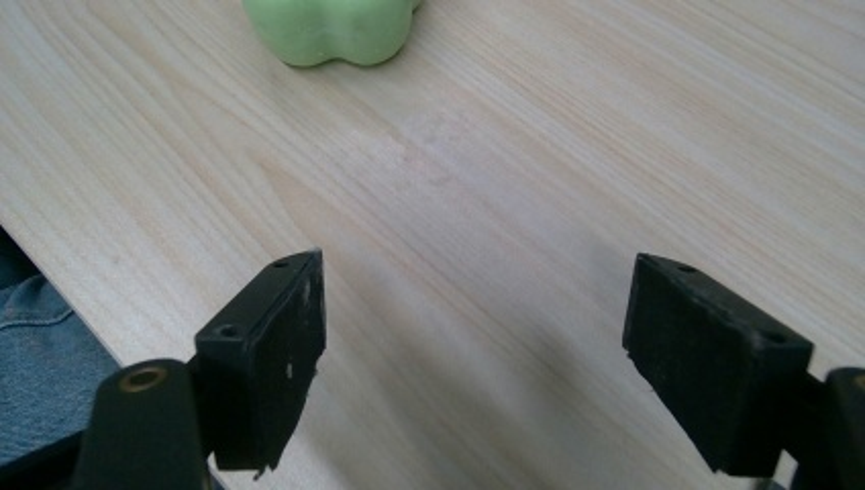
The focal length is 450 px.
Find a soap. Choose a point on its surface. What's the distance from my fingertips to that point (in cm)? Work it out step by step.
Where the fingertips would meet: pixel (466, 270), depth ≈ 11.2 cm
Soap: pixel (331, 27), depth ≈ 13.7 cm
Forward = object depth − fingertip depth = 13.7 − 11.2 = 2.5 cm
Right of the fingertips ≈ -4.0 cm
Down from the fingertips ≈ -7.4 cm
Straight-line distance = √(forward² + right² + down²) = √(2.5² + (-4.0)² + (-7.4)²) = 8.8 cm
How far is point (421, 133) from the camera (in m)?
0.147
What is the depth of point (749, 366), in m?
0.063
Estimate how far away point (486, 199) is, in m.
0.140
